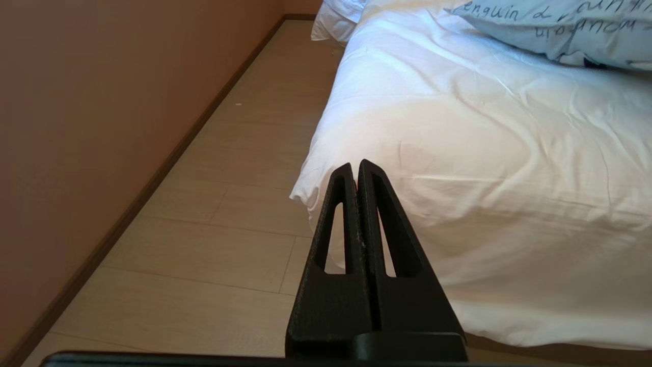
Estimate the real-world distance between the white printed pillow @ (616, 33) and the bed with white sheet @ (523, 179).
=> 9.8 inches.
